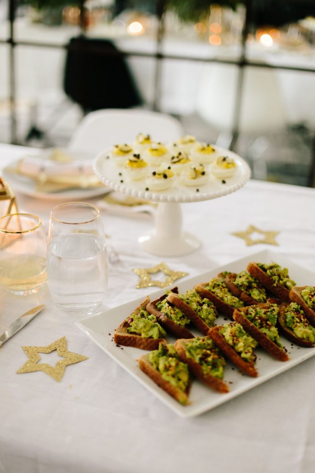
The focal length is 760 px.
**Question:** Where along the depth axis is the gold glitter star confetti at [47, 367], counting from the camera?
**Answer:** 83.2 cm.

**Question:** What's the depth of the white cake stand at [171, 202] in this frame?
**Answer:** 100.3 cm.

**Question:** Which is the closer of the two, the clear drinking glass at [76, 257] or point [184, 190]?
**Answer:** The clear drinking glass at [76, 257].

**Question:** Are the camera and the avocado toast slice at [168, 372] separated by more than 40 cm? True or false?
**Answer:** True.

